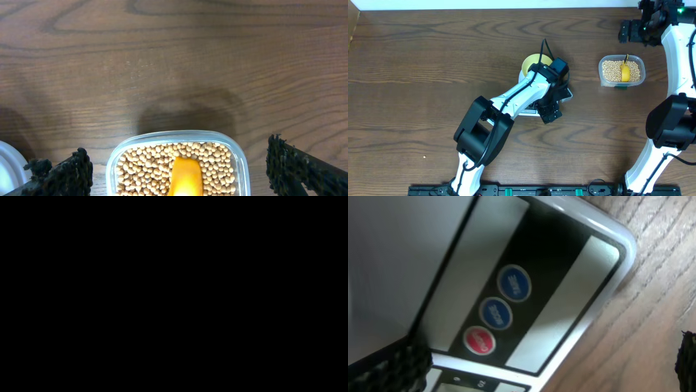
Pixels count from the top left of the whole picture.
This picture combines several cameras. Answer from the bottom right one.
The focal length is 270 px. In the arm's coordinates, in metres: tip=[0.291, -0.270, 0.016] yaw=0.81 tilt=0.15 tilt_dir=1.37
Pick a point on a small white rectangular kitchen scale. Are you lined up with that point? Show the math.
Small white rectangular kitchen scale: at (387, 207)
Spot straight below the gripper: (548, 334)
Offset right in the image ~ -0.045 m
Offset up in the image ~ 0.052 m
Image right, in the arm's axes = (cos(yaw), sin(yaw)) = (cos(0.81), sin(0.81)) = (0.689, 0.724)
Image up, in the arm's axes = (-sin(yaw), cos(yaw)) = (-0.724, 0.689)
Move = offset right * image right + offset up * image up = -0.045 * (0.689, 0.724) + 0.052 * (-0.724, 0.689) = (-0.069, 0.003) m
Target = tip + move = (0.291, -0.270) + (-0.069, 0.003) = (0.222, -0.267) m
Length of the move = sqrt((-0.069)**2 + 0.003**2) = 0.069 m
Lined up (within 0.02 m)? 0.069 >= 0.02, so no
